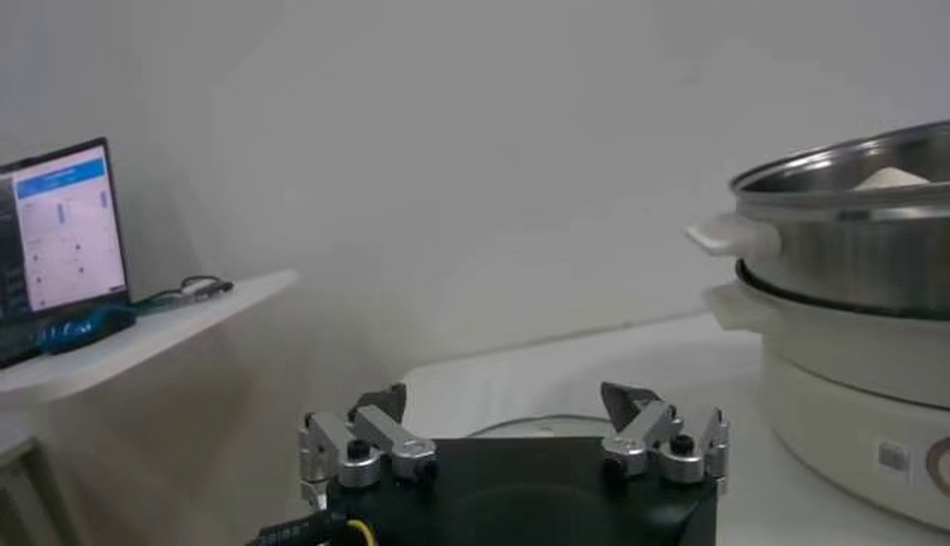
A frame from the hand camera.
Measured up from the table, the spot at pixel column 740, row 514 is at 0.0 cm.
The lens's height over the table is 28.5 cm.
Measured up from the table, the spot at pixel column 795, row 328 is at 12.7 cm.
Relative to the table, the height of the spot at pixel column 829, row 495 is 0.0 cm.
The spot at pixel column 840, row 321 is 14.1 cm above the table.
